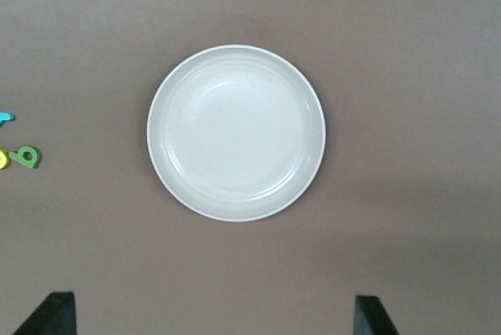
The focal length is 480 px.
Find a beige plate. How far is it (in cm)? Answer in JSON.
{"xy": [237, 133], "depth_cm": 54.6}
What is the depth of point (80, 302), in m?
0.589
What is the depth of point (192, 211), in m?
0.567
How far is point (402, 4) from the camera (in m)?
0.526
